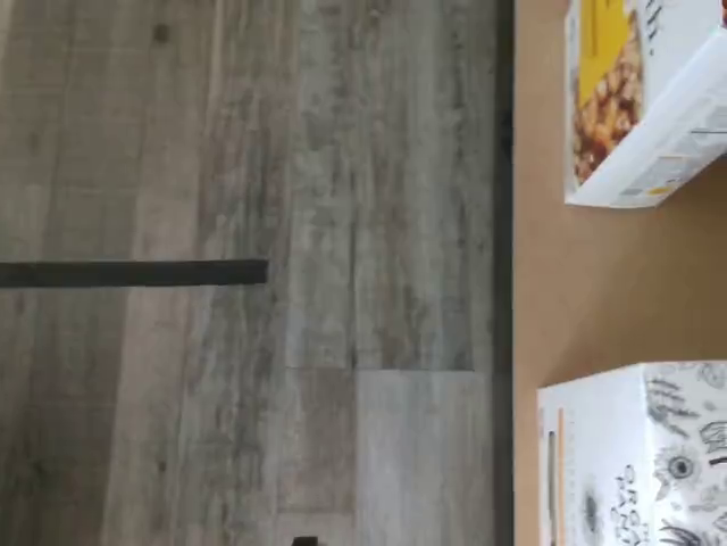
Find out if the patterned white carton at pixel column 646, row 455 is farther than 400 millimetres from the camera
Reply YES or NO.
NO
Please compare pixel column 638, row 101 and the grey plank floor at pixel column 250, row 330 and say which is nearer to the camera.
pixel column 638, row 101
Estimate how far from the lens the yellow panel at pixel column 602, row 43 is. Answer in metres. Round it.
around 0.37 metres
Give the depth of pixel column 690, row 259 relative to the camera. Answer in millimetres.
around 430 millimetres
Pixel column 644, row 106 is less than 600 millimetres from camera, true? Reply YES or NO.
YES
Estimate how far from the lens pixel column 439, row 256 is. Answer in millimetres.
around 511 millimetres
